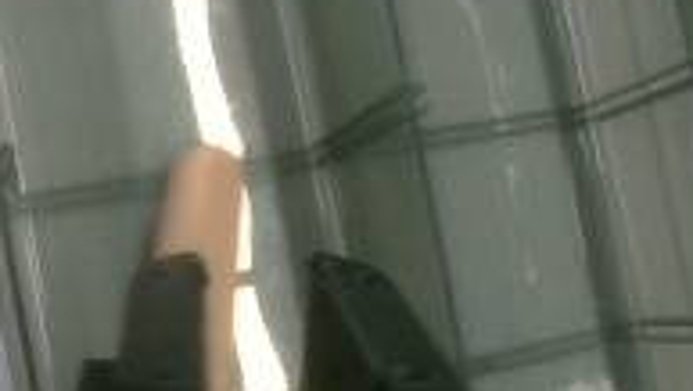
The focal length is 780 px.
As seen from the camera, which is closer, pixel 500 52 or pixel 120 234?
pixel 120 234

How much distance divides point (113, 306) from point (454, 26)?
92 millimetres

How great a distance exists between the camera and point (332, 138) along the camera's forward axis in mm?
152

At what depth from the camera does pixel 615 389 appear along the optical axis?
17.5 cm

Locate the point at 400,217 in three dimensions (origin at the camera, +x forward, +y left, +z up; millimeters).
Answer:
(146, -9, -4)

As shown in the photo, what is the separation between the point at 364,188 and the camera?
15.0 cm

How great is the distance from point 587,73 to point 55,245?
118 mm

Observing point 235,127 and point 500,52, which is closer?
point 235,127

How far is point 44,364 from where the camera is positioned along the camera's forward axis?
5.32 inches

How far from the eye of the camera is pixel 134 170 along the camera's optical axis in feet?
0.481

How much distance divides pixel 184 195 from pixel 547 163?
0.084 meters

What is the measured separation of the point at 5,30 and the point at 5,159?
0.025 meters

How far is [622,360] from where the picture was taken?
0.176m

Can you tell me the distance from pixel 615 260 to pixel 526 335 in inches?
1.04

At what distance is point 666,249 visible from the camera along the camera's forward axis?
174 mm

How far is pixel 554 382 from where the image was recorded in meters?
0.170

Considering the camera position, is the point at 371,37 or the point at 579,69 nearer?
the point at 371,37

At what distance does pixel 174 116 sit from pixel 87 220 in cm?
2.7

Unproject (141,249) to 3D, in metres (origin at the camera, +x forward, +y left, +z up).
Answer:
(0.145, 0.039, -0.010)

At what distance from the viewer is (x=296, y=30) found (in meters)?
0.161

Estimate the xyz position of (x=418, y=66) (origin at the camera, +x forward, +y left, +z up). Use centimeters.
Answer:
(17.1, -1.4, 2.6)
